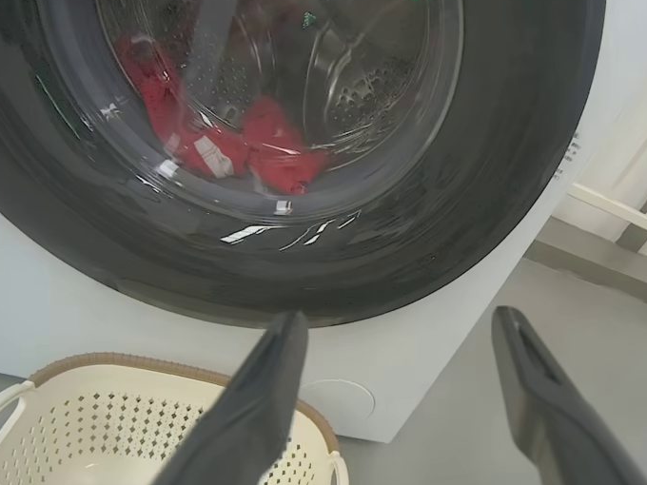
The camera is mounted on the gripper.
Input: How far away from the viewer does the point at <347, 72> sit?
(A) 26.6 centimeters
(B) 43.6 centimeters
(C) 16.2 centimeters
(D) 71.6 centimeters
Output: B
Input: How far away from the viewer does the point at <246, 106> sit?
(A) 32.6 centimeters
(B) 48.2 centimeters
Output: B
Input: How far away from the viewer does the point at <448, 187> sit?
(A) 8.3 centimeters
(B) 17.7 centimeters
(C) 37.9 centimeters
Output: C
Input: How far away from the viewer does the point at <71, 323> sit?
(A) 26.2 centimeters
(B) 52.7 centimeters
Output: B
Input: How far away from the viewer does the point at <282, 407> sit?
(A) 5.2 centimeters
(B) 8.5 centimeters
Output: B
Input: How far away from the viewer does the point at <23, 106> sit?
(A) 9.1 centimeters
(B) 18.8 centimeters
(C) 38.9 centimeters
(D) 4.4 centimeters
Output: C
